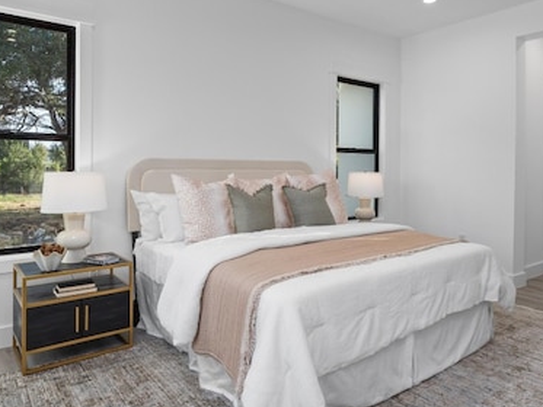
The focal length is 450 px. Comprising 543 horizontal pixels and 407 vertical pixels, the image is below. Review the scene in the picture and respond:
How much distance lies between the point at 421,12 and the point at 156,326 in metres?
3.96

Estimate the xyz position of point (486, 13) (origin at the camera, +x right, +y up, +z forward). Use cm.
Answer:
(231, 203, 452)

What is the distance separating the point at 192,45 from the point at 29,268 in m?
2.18

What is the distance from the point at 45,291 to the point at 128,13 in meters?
2.16

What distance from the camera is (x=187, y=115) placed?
3.92 meters

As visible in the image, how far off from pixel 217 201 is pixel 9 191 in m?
1.41

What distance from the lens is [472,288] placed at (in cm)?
279

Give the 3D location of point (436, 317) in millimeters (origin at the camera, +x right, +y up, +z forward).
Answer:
(945, -649, 2543)

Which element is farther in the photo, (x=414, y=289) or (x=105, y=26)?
(x=105, y=26)

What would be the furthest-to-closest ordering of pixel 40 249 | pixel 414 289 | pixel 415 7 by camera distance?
pixel 415 7 → pixel 40 249 → pixel 414 289

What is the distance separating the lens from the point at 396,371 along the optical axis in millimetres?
2477

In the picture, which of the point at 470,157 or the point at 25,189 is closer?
the point at 25,189

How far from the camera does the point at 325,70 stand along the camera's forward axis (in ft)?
15.9

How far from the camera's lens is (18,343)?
120 inches

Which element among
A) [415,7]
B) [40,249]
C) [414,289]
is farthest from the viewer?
[415,7]

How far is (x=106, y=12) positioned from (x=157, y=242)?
1811 mm

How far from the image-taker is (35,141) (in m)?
3.32

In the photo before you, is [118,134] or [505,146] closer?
[118,134]

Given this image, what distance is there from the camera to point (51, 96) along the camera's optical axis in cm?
337

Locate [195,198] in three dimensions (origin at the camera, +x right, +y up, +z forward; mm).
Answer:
(-535, 44, 3305)

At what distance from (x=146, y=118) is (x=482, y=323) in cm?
296

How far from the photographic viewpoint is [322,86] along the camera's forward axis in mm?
4845

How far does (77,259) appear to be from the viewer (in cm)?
317
